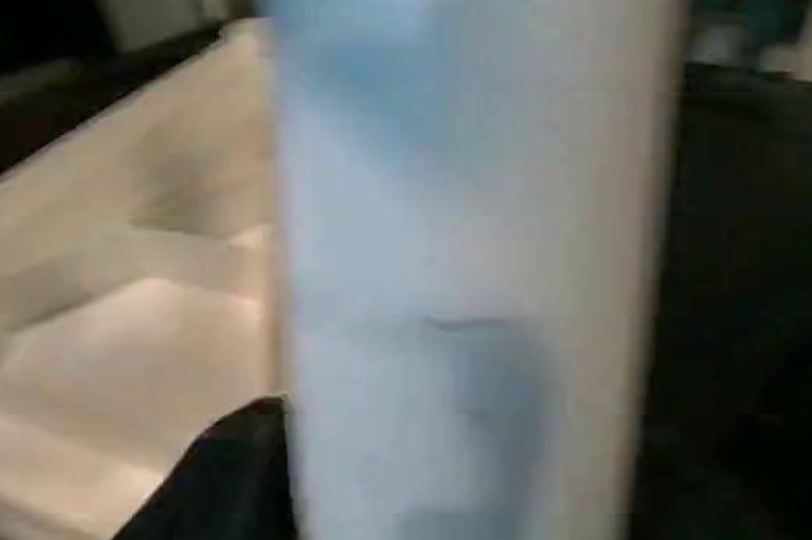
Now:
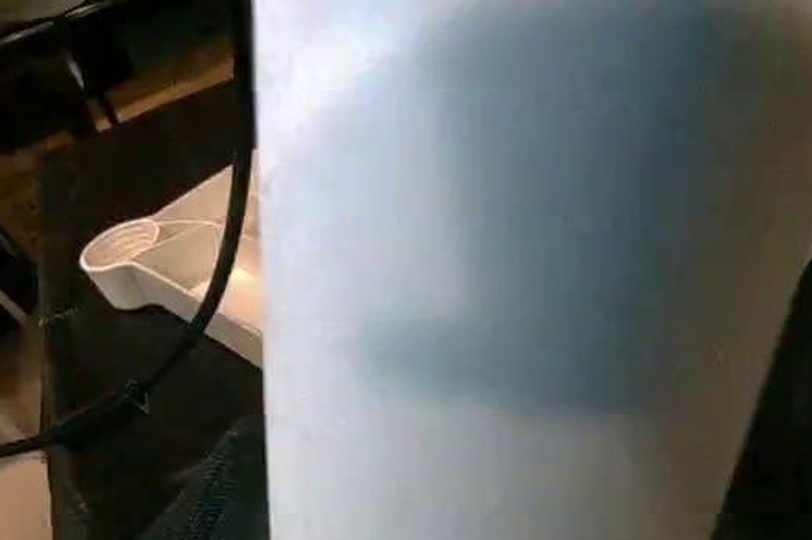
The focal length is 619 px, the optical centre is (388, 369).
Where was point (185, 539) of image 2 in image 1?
on the gripper
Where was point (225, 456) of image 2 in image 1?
on the gripper
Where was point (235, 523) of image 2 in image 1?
on the gripper
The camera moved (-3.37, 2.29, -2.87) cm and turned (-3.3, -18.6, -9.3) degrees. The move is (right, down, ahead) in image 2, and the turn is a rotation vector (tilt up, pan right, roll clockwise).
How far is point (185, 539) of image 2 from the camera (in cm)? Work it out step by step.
Same point in image 1: it moves with the camera, so can't triangulate
Depth ≈ 6.7 cm
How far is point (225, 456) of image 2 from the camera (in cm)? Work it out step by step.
Same point in image 1: it moves with the camera, so can't triangulate
Depth ≈ 7.9 cm
